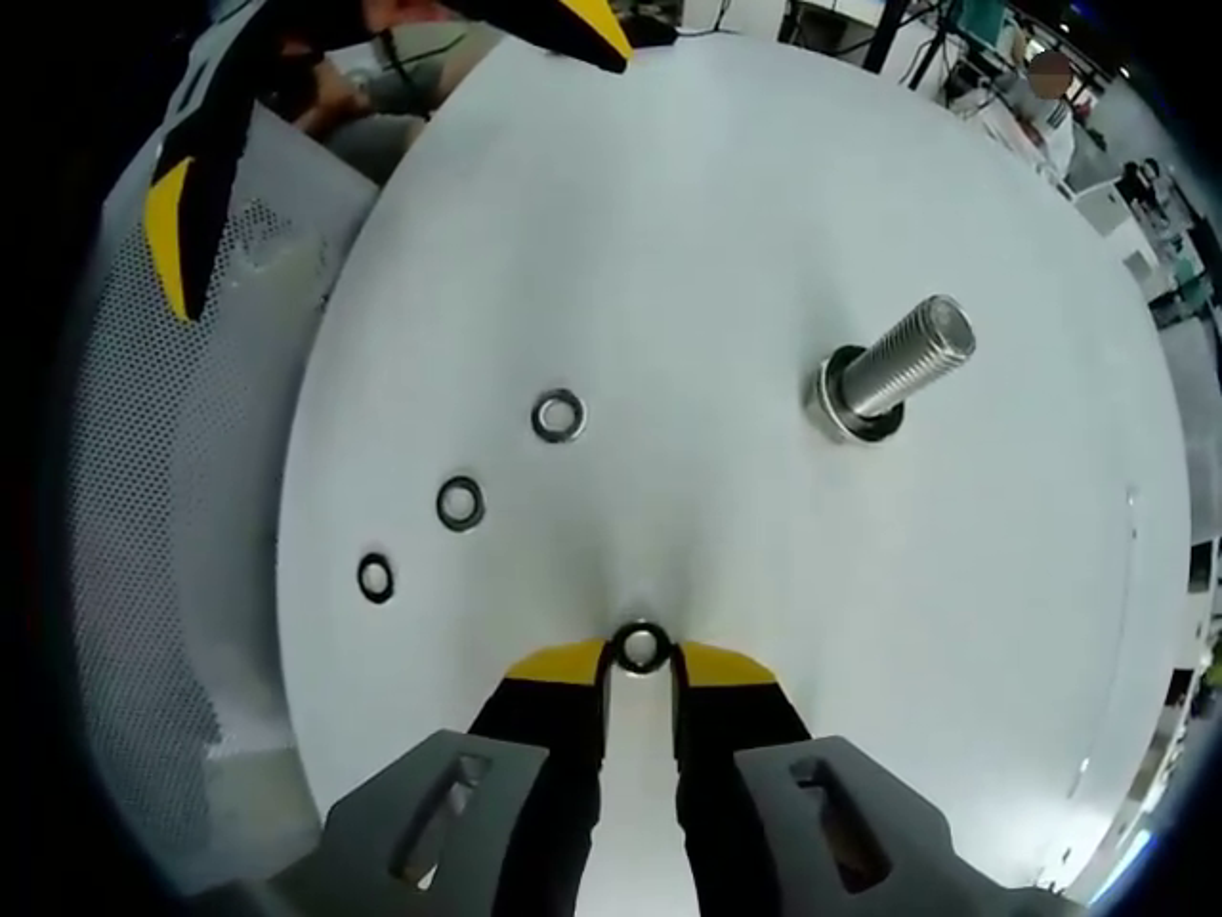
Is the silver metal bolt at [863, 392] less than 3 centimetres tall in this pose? no
